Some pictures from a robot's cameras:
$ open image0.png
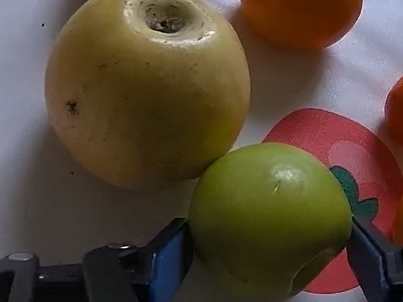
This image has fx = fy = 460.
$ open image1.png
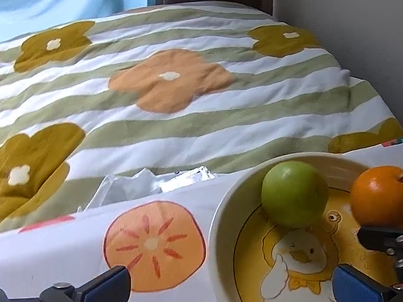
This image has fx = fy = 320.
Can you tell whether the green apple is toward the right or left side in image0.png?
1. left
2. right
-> 2.
